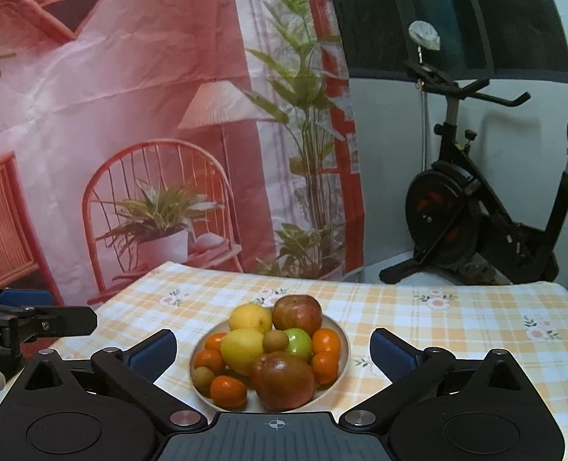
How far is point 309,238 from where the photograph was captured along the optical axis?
99.7 centimetres

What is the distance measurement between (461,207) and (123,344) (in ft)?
4.139

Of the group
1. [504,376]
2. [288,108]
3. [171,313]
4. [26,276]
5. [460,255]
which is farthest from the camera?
[460,255]

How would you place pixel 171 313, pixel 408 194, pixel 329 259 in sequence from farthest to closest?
1. pixel 408 194
2. pixel 329 259
3. pixel 171 313

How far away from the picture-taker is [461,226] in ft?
3.754

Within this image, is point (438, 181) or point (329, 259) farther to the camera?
point (438, 181)

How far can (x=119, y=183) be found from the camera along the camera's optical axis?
649 millimetres

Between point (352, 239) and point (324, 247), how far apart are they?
0.136 m

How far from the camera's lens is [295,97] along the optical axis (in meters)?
0.864

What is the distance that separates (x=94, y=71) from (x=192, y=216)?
48.0 centimetres

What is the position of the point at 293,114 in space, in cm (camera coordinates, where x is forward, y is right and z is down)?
(87.4, 3.1, -36.2)

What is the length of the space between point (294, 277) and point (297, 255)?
7.7 cm

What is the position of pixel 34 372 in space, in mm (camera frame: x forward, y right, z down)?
(56, -73, 39)

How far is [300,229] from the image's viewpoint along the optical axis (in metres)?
0.975

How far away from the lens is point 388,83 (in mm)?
1369

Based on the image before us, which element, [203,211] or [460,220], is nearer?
[203,211]

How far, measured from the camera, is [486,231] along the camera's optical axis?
41.08 inches

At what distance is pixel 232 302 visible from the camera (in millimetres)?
502

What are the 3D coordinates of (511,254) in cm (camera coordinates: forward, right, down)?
(91.1, 89.0, 6.5)

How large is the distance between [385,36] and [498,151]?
941 mm

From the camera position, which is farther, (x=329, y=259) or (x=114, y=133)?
(x=329, y=259)

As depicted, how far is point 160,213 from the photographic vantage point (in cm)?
72.3

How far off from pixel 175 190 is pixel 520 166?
1392mm
